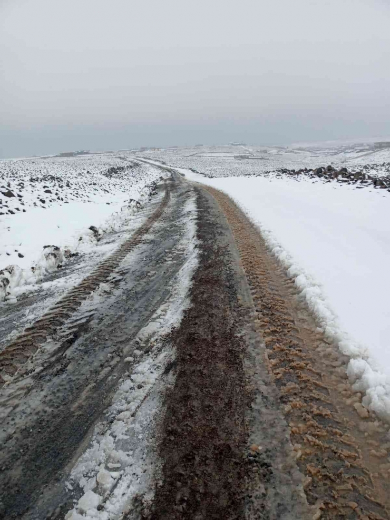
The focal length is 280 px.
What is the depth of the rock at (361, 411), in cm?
251.8
